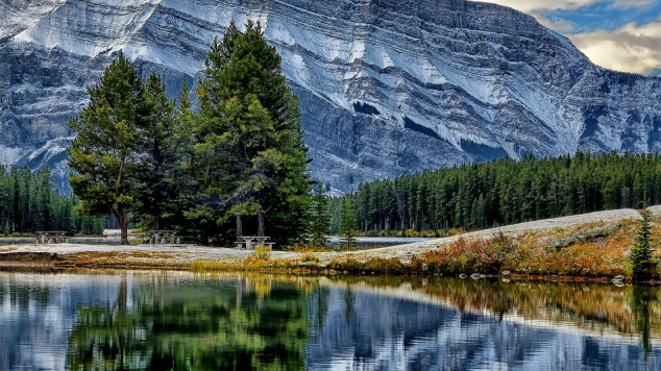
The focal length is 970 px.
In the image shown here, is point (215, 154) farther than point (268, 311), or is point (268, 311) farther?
point (215, 154)

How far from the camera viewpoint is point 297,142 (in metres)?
73.5

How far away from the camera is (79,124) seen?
72472mm

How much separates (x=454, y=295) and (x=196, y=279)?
48.9 feet

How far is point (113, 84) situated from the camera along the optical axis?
7192 centimetres

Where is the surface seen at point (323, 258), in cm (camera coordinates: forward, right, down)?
(5848, -47, 443)

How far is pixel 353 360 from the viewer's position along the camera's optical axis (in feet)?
74.1

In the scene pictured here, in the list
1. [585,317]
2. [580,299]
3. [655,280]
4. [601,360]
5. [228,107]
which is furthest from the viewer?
[228,107]

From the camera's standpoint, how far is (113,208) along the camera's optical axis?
71.0 metres

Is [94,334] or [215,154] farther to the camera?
[215,154]

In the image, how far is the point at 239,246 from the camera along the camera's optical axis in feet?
226

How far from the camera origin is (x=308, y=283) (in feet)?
161

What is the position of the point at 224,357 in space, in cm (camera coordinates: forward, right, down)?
(2214, -245, 398)

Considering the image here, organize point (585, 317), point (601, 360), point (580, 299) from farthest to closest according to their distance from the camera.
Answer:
point (580, 299), point (585, 317), point (601, 360)

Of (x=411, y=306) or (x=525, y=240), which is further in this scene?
(x=525, y=240)

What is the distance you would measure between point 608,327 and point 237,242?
41572mm

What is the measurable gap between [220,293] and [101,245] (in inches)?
1239

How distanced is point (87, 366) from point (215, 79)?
173ft

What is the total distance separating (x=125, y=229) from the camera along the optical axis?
240 ft

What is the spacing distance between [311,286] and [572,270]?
1489 centimetres

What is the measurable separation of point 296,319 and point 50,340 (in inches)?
352

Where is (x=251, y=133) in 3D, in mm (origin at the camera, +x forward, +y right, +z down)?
(68325, -5622, -3653)

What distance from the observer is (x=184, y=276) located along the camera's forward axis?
53.3 metres
